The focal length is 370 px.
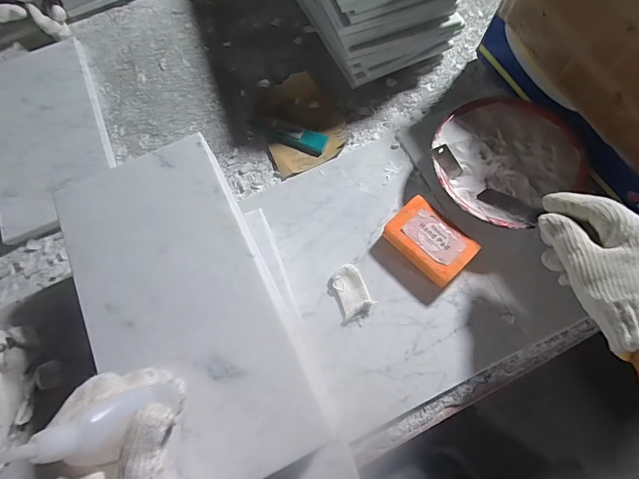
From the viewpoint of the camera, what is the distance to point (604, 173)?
16.94 inches

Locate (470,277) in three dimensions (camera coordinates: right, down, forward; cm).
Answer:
(17.4, 4.4, 43.0)

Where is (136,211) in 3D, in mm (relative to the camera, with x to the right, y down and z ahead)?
(-173, -26, 346)

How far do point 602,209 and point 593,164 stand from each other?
0.543ft

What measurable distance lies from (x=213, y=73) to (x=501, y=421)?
1.164 meters

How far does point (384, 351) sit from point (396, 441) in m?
0.091

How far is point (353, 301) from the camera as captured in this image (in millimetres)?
422

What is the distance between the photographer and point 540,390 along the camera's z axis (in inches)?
40.39

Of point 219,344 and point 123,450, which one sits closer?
point 123,450

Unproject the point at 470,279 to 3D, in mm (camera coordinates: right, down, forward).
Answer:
(174, 46, 429)

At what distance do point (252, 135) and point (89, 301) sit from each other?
30.1 cm

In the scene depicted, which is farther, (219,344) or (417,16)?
(417,16)

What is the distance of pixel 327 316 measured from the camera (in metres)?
0.423

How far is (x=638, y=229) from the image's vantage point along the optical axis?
28.9cm

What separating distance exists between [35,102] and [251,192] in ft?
1.169

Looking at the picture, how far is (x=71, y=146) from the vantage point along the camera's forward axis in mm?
505

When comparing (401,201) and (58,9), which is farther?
(58,9)

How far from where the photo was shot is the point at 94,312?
1.030 ft

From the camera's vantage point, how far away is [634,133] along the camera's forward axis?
37.2cm

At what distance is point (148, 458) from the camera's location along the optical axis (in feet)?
0.684

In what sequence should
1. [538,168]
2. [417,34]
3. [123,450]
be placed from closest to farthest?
1. [123,450]
2. [538,168]
3. [417,34]

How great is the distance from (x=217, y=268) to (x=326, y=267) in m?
0.155

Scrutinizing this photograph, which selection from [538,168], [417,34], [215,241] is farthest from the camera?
[417,34]
